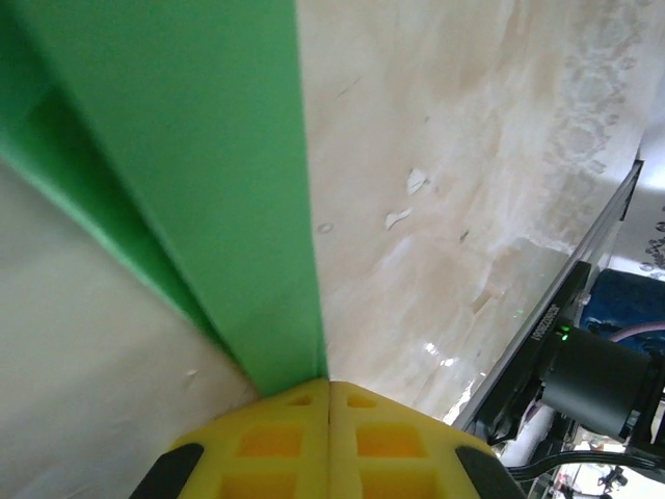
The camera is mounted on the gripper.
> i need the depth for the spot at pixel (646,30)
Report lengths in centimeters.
25.0cm
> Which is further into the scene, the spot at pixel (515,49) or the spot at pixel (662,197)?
the spot at pixel (662,197)
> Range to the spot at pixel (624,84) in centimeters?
25.7cm
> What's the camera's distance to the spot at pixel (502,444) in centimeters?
27.5cm
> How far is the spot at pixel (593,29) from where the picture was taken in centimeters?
16.9cm
